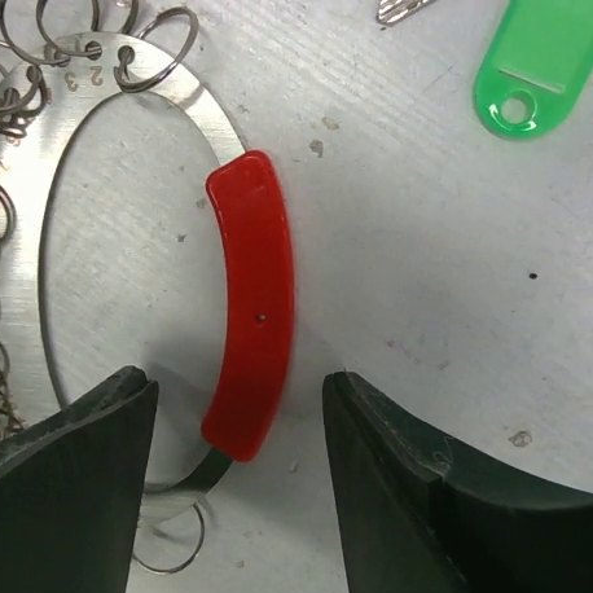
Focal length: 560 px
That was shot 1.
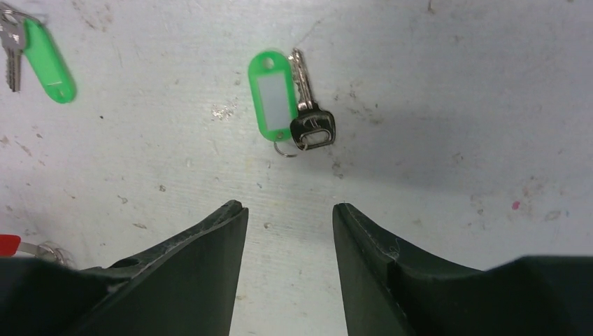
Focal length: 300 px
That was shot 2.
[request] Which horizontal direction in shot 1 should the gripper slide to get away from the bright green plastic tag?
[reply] left
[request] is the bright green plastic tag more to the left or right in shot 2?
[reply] left
